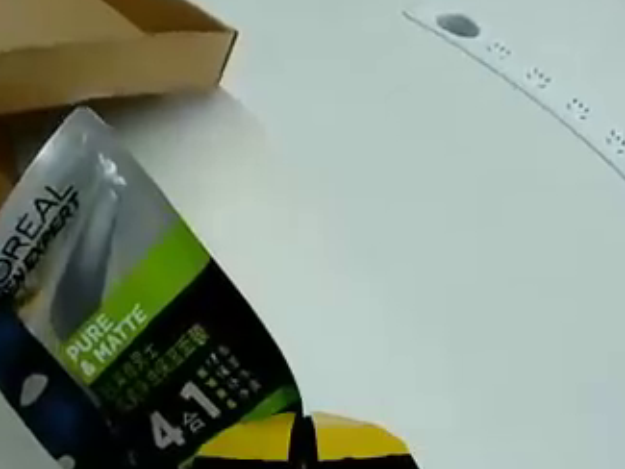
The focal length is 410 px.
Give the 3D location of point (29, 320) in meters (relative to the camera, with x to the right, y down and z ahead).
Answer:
(-0.112, 0.034, 0.131)

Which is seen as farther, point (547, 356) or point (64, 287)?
point (547, 356)

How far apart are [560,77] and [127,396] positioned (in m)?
0.384

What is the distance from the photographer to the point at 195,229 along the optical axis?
203mm

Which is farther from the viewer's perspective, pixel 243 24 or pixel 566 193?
pixel 243 24

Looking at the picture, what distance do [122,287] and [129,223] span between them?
0.98 inches

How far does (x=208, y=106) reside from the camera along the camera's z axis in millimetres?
247

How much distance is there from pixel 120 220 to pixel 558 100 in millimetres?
319

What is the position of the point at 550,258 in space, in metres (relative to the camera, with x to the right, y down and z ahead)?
(0.135, 0.013, 0.202)

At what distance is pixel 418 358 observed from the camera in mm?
174

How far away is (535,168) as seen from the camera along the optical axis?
0.234 metres

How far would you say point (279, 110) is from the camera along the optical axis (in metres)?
0.246

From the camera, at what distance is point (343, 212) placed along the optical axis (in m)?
0.211

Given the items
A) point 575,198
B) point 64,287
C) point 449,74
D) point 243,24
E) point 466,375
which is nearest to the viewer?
point 64,287

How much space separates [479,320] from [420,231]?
0.182 ft

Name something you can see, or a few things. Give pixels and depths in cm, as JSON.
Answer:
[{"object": "broad white counter", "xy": [495, 264], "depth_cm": 19.9}, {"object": "open brown cardboard shoe box", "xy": [79, 27], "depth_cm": 23.8}, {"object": "small round grommet", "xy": [458, 27], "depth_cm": 31.2}]

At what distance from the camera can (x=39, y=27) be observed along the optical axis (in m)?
0.215

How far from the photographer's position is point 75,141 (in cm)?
13.1
